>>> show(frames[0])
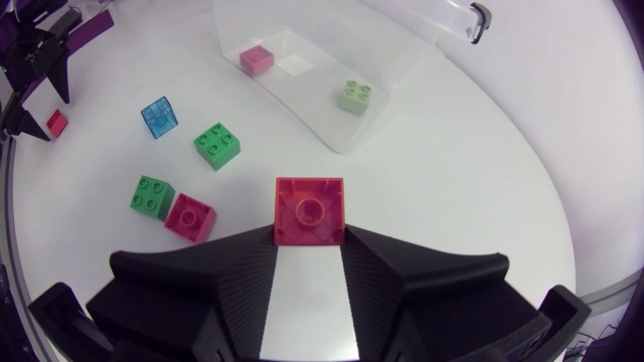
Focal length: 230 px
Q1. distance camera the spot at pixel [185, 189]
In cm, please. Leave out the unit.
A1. 18.5

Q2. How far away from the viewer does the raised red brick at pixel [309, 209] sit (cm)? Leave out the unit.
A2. 9.1

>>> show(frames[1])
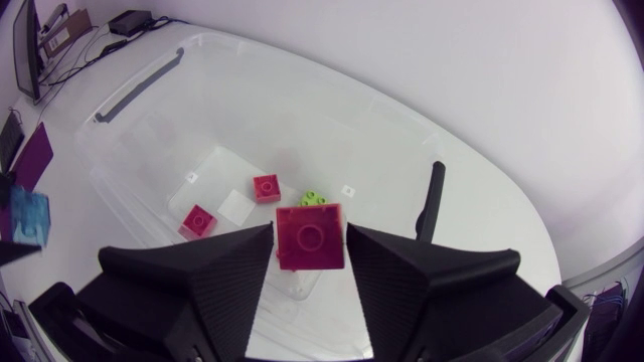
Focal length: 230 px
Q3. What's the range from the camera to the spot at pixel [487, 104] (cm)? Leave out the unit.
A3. 36.2

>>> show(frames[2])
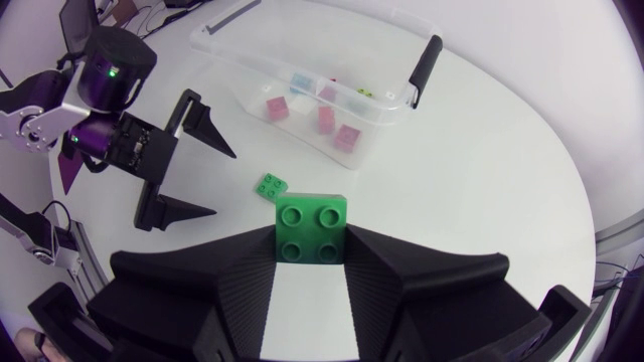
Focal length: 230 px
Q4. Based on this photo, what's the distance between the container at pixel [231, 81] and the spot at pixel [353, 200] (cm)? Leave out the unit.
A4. 24.7

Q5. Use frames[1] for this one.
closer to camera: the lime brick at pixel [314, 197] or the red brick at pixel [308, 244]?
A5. red brick

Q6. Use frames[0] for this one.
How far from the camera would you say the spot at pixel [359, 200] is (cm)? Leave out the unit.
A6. 21.4

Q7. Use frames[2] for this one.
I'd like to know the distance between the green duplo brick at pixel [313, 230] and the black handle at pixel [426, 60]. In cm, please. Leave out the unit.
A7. 18.6

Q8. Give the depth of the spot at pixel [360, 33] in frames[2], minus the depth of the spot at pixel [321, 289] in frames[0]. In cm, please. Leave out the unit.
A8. 11.7

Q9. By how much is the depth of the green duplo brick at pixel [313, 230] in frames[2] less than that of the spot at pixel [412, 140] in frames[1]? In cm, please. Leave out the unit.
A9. 8.8

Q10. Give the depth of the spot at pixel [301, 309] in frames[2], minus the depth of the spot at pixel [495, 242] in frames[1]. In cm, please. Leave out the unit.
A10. -6.3

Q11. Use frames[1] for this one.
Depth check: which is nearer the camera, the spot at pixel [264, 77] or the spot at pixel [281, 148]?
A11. spot at pixel [264, 77]

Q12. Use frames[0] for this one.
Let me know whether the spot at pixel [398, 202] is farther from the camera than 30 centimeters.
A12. no

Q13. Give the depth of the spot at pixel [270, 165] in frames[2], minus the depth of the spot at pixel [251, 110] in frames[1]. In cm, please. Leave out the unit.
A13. 9.2

